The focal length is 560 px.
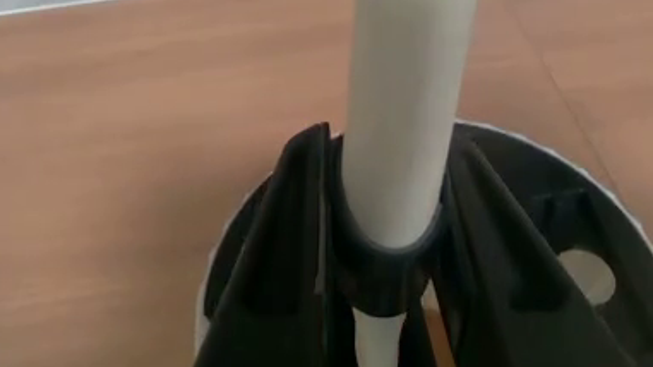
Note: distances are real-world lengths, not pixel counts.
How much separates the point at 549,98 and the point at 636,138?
0.080 m

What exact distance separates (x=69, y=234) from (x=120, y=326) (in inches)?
3.74

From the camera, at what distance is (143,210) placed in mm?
442

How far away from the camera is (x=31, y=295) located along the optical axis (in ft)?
1.305

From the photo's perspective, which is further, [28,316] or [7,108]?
[7,108]

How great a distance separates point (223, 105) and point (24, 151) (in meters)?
0.175

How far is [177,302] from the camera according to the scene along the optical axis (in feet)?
1.282

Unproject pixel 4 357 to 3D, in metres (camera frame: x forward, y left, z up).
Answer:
(0.370, 0.211, -0.114)

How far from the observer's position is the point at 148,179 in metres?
0.462

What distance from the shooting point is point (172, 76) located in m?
0.542

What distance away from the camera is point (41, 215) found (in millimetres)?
441

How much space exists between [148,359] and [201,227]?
10.5cm

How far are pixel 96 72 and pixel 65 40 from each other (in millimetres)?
72

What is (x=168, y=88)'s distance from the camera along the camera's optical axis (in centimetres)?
53.1

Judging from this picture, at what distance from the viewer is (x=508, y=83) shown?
19.75 inches

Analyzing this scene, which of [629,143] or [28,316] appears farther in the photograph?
[629,143]

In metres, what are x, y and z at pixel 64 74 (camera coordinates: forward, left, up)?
(0.549, 0.256, 0.107)

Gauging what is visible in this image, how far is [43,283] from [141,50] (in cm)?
26.5

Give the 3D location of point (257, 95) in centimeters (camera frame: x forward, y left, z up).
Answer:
(51.9, 6.3, 8.2)

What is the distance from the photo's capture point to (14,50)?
22.72 inches
